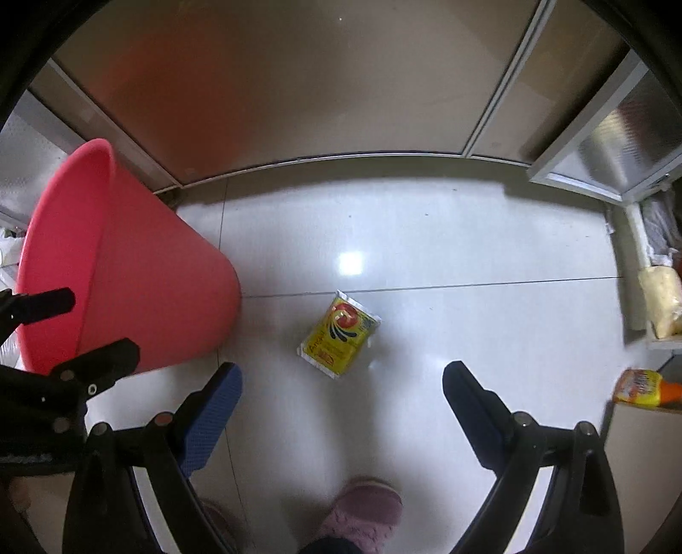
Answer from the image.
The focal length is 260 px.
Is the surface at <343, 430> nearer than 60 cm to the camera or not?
Yes
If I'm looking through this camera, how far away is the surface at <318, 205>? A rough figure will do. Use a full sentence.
The photo places the surface at <318, 205> at a depth of 32 cm.
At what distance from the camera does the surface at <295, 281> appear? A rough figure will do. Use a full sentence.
The camera sees the surface at <295, 281> at a depth of 31 cm.
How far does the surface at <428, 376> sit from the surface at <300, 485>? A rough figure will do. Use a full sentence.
The surface at <428, 376> lies at a distance from the surface at <300, 485> of about 22 cm.
